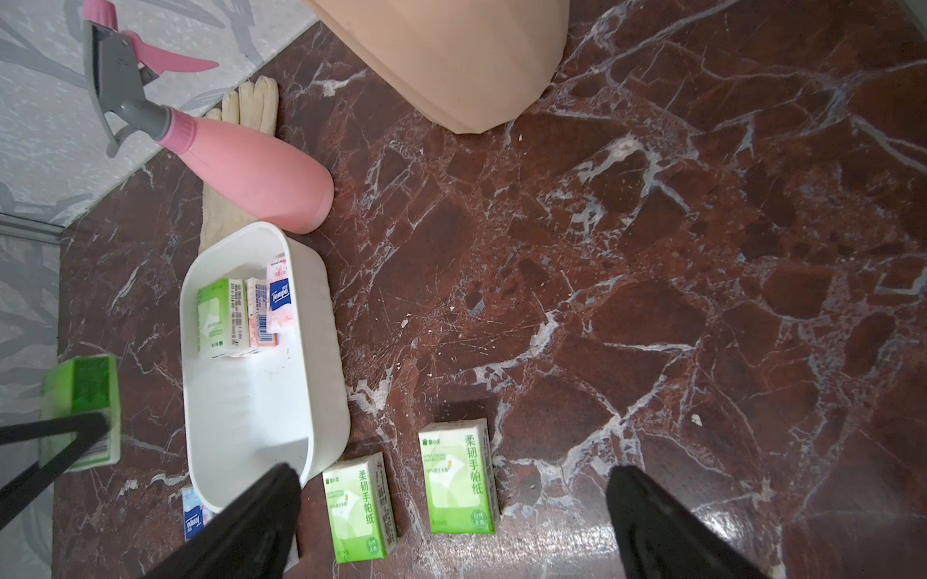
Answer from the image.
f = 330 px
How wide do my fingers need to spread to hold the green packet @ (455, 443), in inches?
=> 2.2
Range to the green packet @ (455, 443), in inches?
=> 10.3
